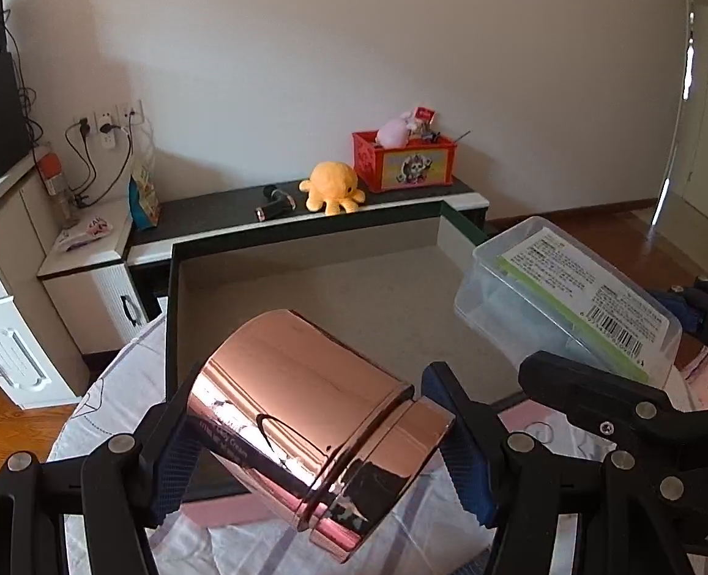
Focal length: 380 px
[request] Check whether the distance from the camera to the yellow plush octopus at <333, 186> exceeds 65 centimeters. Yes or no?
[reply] yes
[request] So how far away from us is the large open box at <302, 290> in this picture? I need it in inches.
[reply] Seen from the camera, the large open box at <302, 290> lies at a depth of 14.3 inches.
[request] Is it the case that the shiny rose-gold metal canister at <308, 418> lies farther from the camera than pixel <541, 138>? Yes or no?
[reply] no
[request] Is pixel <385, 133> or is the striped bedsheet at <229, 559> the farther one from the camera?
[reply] Of pixel <385, 133> and the striped bedsheet at <229, 559>, the one with the larger depth is pixel <385, 133>.
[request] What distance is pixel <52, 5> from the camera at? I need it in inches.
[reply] The camera is separated from pixel <52, 5> by 25.1 inches.
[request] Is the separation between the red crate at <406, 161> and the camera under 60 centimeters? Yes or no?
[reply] no
